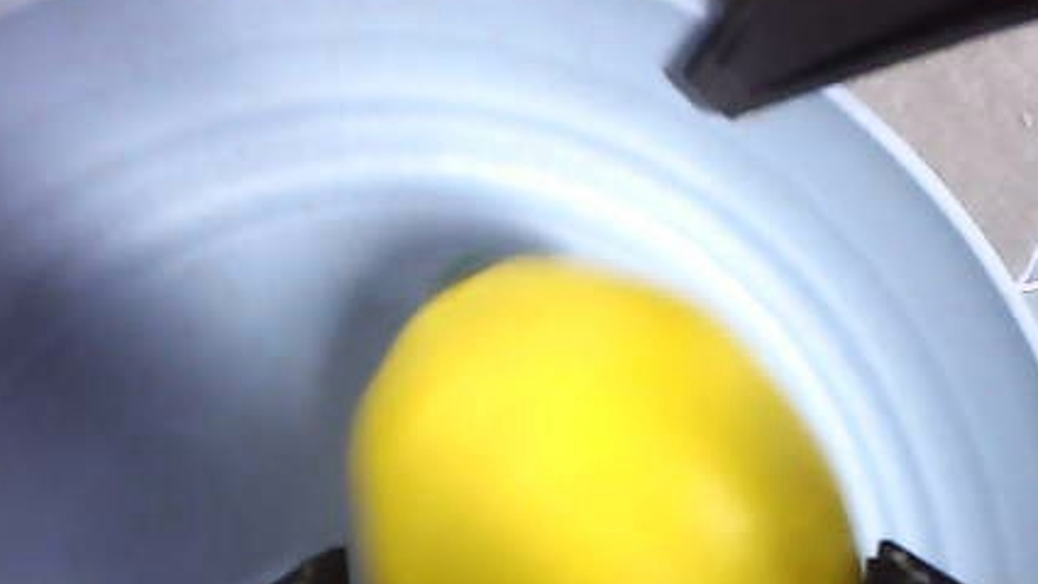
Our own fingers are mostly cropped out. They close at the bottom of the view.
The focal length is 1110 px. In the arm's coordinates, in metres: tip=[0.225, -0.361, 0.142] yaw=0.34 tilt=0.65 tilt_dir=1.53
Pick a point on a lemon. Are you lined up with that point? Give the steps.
Lemon: at (609, 575)
Spot straight below the gripper: (611, 582)
Offset right in the picture ≈ -0.004 m
Offset up in the picture ≈ -0.001 m
Picture right, in the arm's axes = (cos(yaw), sin(yaw)) = (cos(0.34), sin(0.34)) = (0.943, 0.333)
Picture up, in the arm's axes = (-sin(yaw), cos(yaw)) = (-0.333, 0.943)
Move = offset right * picture right + offset up * picture up = -0.004 * (0.943, 0.333) + (-0.001) * (-0.333, 0.943) = (-0.003, -0.002) m
Goal = tip + move = (0.225, -0.361) + (-0.003, -0.002) = (0.222, -0.363) m
Distance to move = sqrt((-0.003)^2 + (-0.002)^2) = 0.004 m
Lined up (within 0.02 m)? 0.004 < 0.02, so yes
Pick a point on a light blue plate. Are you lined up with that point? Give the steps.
Light blue plate: at (59, 262)
Spot straight below the gripper: (611, 582)
Offset right in the picture ≈ -0.079 m
Offset up in the picture ≈ 0.056 m
Picture right, in the arm's axes = (cos(yaw), sin(yaw)) = (cos(0.34), sin(0.34)) = (0.943, 0.333)
Picture up, in the arm's axes = (-sin(yaw), cos(yaw)) = (-0.333, 0.943)
Move = offset right * picture right + offset up * picture up = -0.079 * (0.943, 0.333) + 0.056 * (-0.333, 0.943) = (-0.093, 0.027) m
Goal = tip + move = (0.225, -0.361) + (-0.093, 0.027) = (0.132, -0.334) m
Distance to move = sqrt((-0.093)^2 + 0.027^2) = 0.097 m
Lined up (within 0.02 m)? 0.097 >= 0.02, so no
